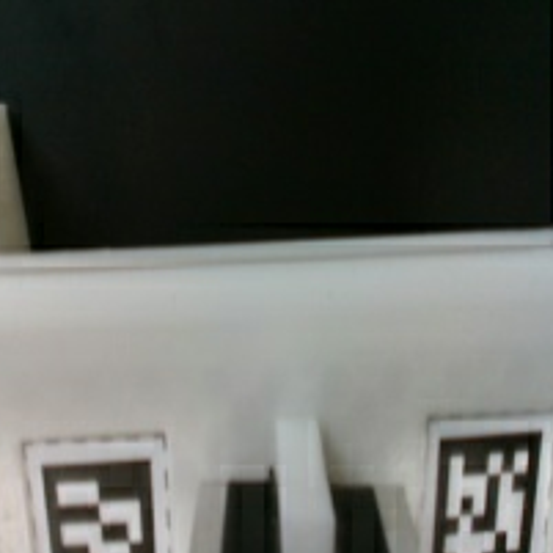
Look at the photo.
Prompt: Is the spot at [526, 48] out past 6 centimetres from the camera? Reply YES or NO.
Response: YES

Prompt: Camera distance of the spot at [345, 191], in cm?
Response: 14.4 centimetres

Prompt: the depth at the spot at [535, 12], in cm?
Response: 14.0 centimetres

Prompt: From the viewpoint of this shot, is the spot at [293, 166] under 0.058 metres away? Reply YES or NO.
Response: NO

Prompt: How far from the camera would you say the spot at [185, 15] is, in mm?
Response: 133 millimetres

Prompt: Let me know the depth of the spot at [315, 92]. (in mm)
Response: 139 millimetres

